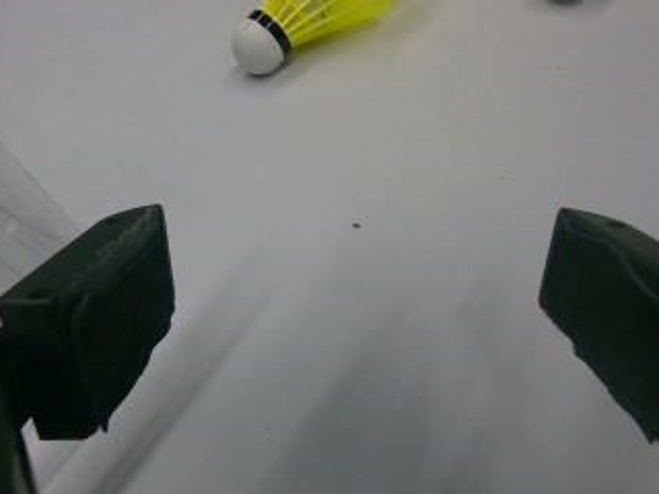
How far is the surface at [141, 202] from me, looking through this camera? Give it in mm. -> 191mm
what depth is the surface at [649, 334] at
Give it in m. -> 0.069m
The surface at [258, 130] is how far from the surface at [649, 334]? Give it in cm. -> 17.7cm
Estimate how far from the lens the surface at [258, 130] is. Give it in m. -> 0.209m
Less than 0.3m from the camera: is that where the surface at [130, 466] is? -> yes
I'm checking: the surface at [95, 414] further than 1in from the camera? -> yes
